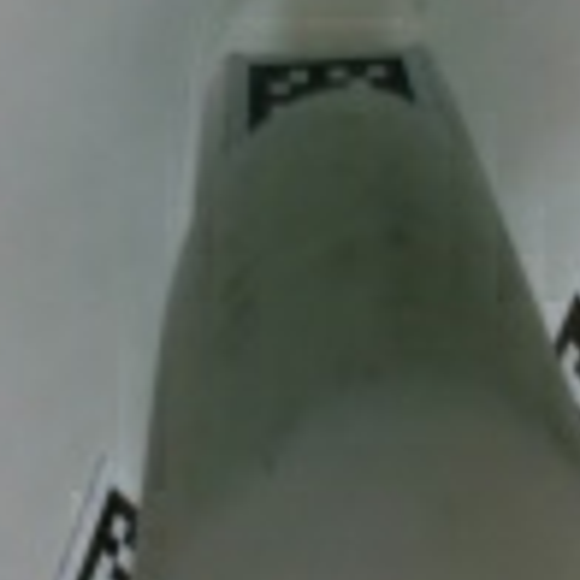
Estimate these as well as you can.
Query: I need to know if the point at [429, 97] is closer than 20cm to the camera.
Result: yes
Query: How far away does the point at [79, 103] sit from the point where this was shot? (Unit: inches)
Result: approx. 6.3in
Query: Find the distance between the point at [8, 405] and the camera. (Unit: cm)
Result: approx. 17.2cm
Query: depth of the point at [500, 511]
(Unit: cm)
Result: approx. 6.7cm
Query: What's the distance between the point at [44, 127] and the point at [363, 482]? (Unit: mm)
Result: approx. 110mm
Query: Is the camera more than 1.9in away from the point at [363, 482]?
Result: yes
